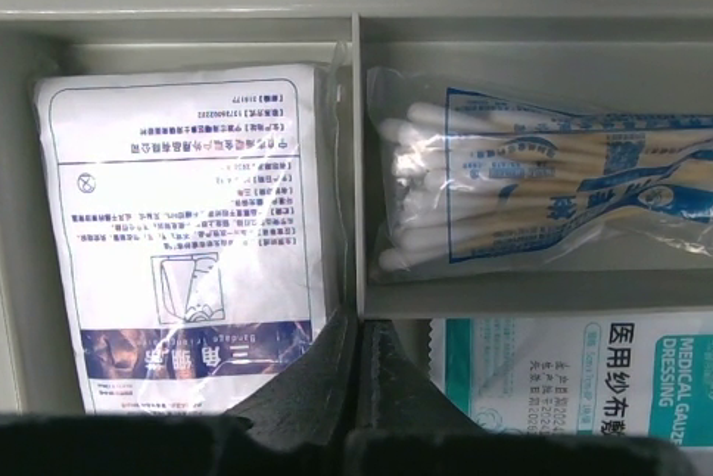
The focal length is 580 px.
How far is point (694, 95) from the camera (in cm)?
15.2
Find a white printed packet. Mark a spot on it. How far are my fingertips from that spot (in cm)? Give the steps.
Where the fingertips would meet: pixel (366, 318), depth ≈ 14.9 cm
White printed packet: pixel (187, 201), depth ≈ 13.6 cm
Ahead = object depth - fingertip depth = 13.6 - 14.9 = -1.3 cm
Right of the fingertips ≈ -4.2 cm
Down from the fingertips ≈ -2.9 cm
Straight-line distance = sqrt(ahead^2 + right^2 + down^2) = sqrt((-1.3)^2 + (-4.2)^2 + (-2.9)^2) = 5.3 cm
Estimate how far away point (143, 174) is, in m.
0.135
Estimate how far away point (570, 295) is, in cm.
14.8
